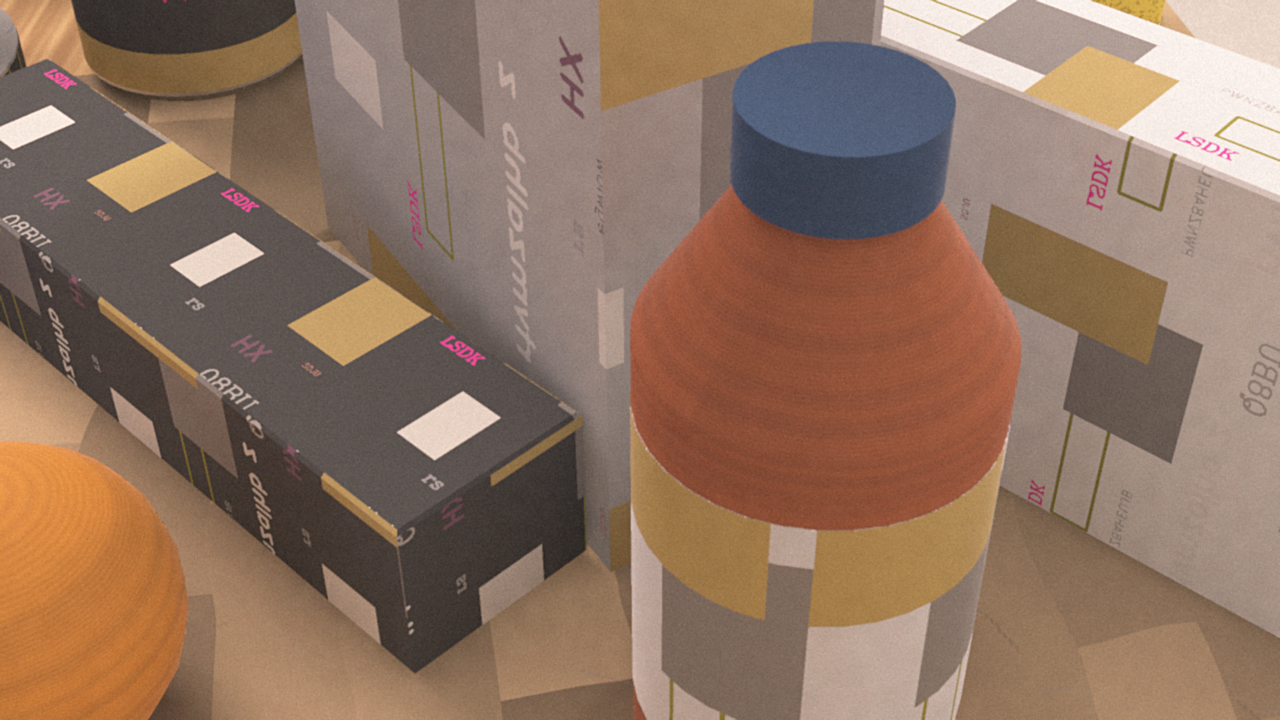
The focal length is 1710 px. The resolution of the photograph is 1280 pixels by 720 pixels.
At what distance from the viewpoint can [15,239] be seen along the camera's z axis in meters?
0.370

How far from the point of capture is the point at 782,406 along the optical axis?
234 mm

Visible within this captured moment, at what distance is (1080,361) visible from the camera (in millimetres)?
329

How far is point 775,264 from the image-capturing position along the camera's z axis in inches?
9.15

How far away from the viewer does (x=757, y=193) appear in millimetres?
229

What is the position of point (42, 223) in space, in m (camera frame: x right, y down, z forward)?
(-0.130, -0.030, 0.371)

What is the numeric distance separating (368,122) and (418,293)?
4.0 cm

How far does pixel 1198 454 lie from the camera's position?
320mm

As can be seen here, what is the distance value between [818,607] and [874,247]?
5.7cm

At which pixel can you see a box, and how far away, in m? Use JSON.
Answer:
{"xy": [281, 374], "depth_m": 0.332}

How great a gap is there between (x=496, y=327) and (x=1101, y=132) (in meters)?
0.126

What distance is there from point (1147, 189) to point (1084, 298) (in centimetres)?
2.9

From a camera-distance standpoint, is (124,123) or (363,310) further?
(124,123)

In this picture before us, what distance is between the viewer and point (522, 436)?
31.8 centimetres

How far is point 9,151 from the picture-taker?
39.3 centimetres

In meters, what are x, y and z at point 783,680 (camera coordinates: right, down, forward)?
(0.022, 0.050, 0.264)

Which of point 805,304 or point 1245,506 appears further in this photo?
point 1245,506

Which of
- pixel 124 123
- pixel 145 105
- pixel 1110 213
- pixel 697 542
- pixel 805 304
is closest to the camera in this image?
pixel 805 304
